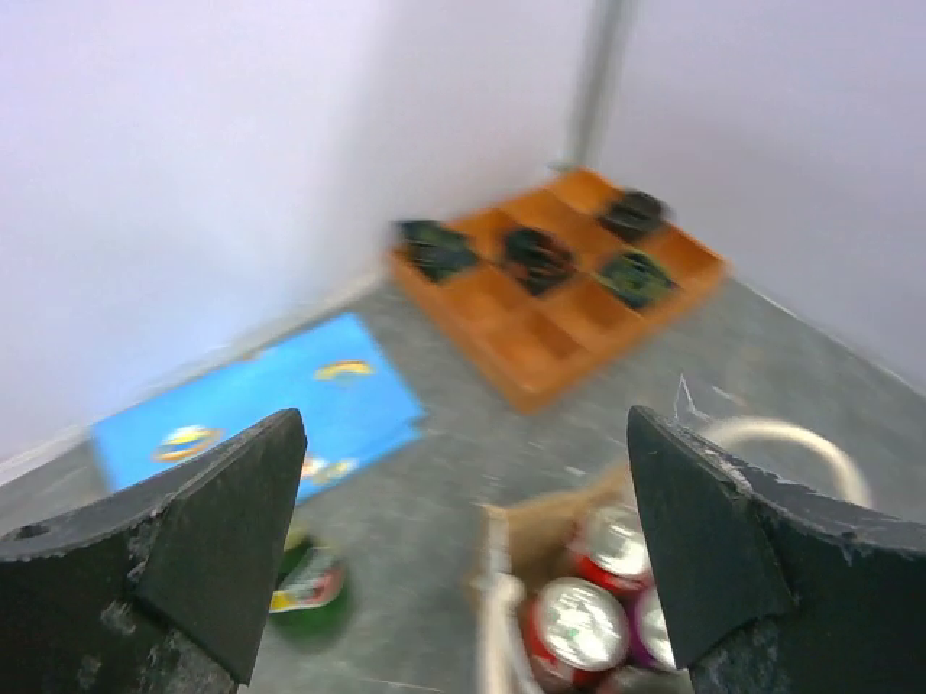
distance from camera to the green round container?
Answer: 36.8 cm
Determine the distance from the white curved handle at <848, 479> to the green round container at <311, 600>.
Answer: 33.3 cm
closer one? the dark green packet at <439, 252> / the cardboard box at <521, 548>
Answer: The cardboard box
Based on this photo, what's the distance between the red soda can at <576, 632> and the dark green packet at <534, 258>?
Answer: 42.9 cm
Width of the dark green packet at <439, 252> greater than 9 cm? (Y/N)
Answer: N
